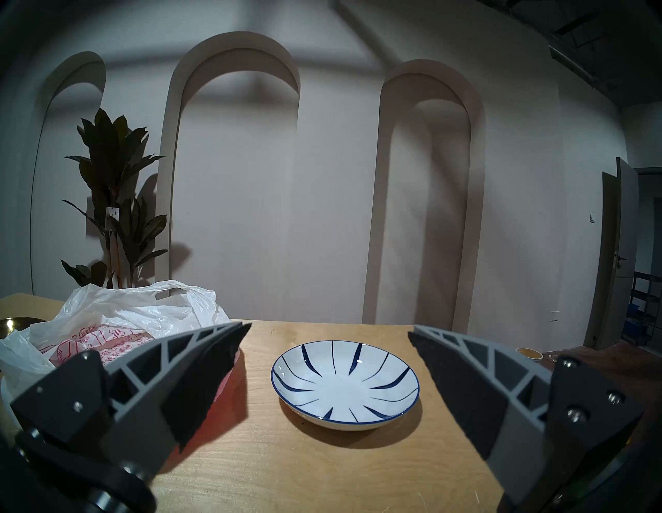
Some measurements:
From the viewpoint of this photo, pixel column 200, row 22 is 1.27 m away.
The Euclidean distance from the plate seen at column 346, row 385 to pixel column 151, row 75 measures 1.94 m.
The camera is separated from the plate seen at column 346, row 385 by 0.37 m.
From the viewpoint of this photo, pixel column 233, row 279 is 1.70 m away.
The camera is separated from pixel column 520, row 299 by 1.83 m.
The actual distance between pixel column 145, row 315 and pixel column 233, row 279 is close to 1.26 m.
